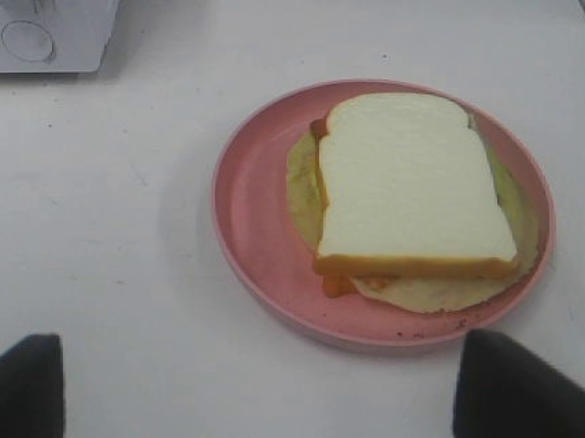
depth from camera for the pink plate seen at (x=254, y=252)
The camera is 43.0 cm from the pink plate seen at (x=254, y=252).
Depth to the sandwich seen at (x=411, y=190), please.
Roughly 39.9 cm from the viewpoint.
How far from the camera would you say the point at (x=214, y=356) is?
The camera is 38.5 cm from the point at (x=214, y=356).
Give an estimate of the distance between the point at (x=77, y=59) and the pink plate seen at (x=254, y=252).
Looks like 20.7 cm.
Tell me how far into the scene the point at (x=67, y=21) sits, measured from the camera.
I'd say 47.2 cm.
